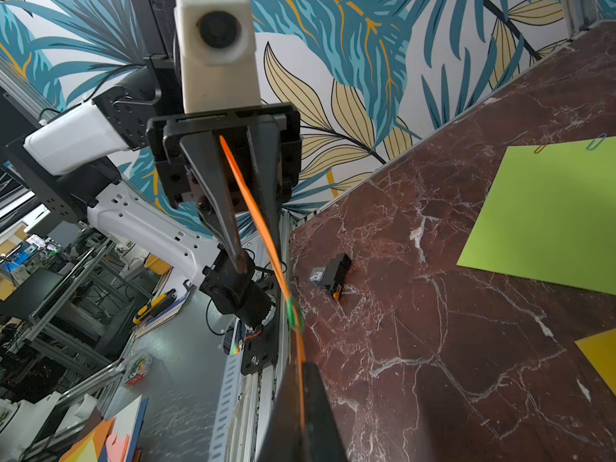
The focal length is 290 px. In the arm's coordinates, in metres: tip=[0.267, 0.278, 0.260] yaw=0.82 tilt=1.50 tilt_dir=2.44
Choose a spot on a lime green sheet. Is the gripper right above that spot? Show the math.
Lime green sheet: pixel (564, 213)
Where the gripper would land: below the picture
Gap right in the picture ≈ 0.210 m
Gap up in the picture ≈ 0.233 m
Picture right, in the arm's axes = (cos(yaw), sin(yaw)) = (cos(0.82), sin(0.82)) = (0.682, 0.731)
Picture up, in the arm's axes = (-sin(yaw), cos(yaw)) = (-0.731, 0.682)
Move = gap right * picture right + gap up * picture up = 0.210 * (0.682, 0.731) + 0.233 * (-0.731, 0.682) = (-0.027, 0.312) m
Target = tip + move = (0.267, 0.278) + (-0.027, 0.312) = (0.240, 0.590) m
Length of the move = sqrt((-0.027)^2 + 0.312^2) = 0.313 m
Lined up (within 0.02 m)? 0.313 >= 0.02, so no
